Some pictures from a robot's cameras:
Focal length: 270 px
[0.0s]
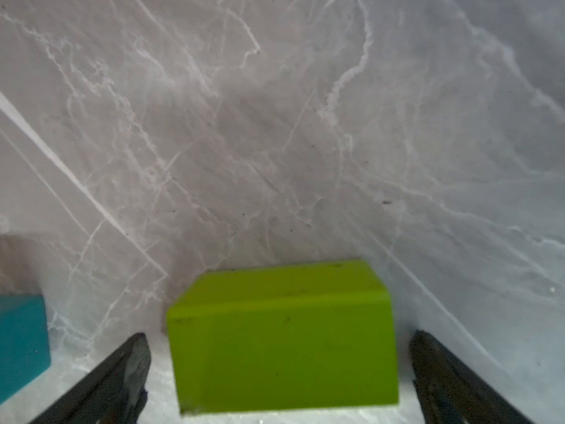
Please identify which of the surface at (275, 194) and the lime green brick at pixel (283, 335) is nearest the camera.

The lime green brick at pixel (283, 335)

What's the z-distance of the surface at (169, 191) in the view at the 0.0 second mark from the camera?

10.1 cm

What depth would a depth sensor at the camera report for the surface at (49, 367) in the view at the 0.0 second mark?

11.4 cm

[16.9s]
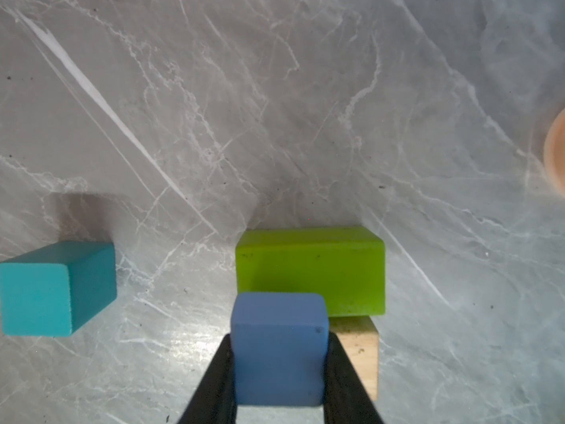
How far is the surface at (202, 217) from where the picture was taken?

13.7 cm

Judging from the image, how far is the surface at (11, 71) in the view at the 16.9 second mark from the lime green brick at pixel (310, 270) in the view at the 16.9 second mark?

16.9 cm

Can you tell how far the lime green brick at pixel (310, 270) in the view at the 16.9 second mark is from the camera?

10.9 cm

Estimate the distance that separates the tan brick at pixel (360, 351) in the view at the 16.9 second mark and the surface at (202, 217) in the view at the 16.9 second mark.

9.2 cm

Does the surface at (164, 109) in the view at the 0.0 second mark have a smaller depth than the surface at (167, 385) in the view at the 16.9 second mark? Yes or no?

Yes

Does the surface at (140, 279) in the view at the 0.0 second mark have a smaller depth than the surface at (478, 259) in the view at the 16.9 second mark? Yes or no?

Yes

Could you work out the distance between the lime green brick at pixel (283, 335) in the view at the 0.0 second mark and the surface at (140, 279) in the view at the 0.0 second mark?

6.6 cm

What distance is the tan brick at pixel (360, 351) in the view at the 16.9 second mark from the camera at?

11.5 cm

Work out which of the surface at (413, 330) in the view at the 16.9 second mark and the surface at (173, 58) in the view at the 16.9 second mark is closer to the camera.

The surface at (173, 58) in the view at the 16.9 second mark

